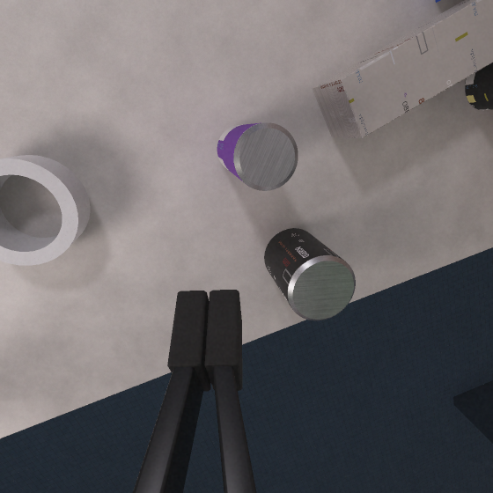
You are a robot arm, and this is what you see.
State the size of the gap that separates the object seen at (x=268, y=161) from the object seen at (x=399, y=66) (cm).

7.9

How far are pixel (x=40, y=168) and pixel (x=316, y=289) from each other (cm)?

28.9

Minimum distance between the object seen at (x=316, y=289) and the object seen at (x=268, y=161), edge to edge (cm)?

8.6

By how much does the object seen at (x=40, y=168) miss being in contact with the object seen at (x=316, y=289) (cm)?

21.2

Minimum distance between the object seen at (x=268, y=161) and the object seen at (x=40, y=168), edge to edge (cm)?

15.1

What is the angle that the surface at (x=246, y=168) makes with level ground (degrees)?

2

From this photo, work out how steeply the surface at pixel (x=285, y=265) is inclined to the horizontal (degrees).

90

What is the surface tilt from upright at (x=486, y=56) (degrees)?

90

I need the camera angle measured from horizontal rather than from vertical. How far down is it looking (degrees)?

68

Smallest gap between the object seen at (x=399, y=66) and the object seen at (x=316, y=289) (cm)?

11.7

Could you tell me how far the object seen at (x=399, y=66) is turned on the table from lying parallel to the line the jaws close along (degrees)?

26

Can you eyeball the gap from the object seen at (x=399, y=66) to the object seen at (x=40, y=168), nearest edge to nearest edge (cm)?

27.8

